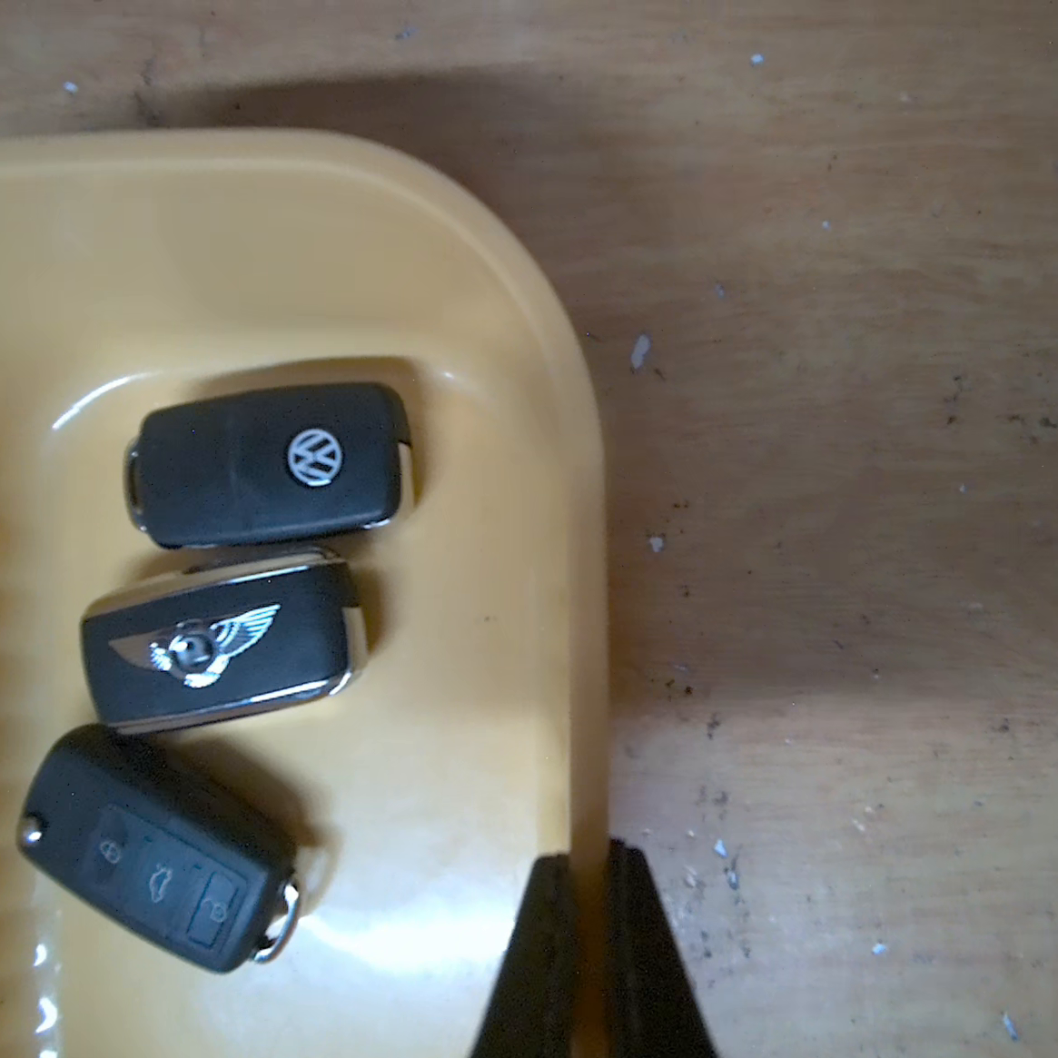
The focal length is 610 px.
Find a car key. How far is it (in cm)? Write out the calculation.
Location: (131, 826)
Edges: (37, 772), (292, 928)
Size in pixels = sqrt((292 - 37)^2 + (928 - 772)^2) = 299 px
True size ≈ 6.7 cm
Distance = focal length * true size / size in pixels = 610 * 6.7 / 299 = 13.7 cm
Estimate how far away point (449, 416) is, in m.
0.15
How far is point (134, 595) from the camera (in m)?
0.14
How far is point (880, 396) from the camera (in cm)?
15.1
